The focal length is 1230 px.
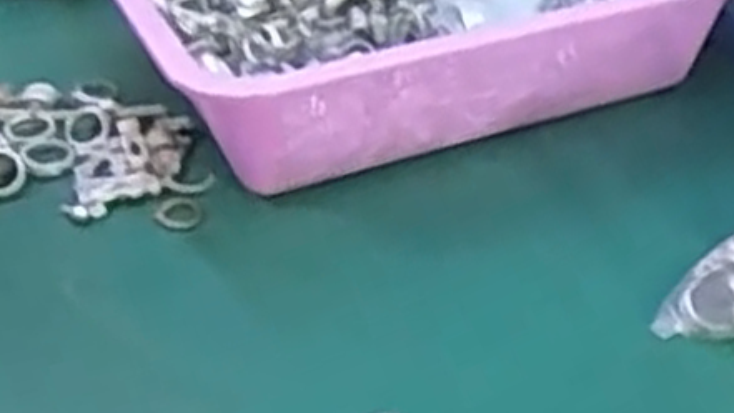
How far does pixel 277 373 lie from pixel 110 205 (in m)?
0.128

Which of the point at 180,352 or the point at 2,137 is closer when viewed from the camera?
the point at 180,352

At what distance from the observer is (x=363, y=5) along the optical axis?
63.8 cm

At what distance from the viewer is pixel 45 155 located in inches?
22.76

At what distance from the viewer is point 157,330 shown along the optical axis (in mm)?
499

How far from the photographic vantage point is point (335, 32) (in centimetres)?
62.8

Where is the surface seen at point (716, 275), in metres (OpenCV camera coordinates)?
(0.142, 0.028, 0.493)

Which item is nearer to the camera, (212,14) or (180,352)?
(180,352)

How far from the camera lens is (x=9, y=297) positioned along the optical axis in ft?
1.691

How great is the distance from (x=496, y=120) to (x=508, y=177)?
0.029m

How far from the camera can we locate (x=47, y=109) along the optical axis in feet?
1.968

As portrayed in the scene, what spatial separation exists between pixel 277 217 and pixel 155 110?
3.58 inches

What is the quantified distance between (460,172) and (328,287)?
10.1 centimetres

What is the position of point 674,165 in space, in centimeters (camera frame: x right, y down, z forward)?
(15.0, -2.0, 58.9)

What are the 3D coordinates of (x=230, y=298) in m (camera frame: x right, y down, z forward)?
(-0.055, 0.037, 0.512)

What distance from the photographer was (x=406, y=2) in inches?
24.84

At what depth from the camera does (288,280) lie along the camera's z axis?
20.52 inches

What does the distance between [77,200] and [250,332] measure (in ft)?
0.369

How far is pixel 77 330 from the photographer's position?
506 millimetres

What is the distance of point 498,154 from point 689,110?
0.109m
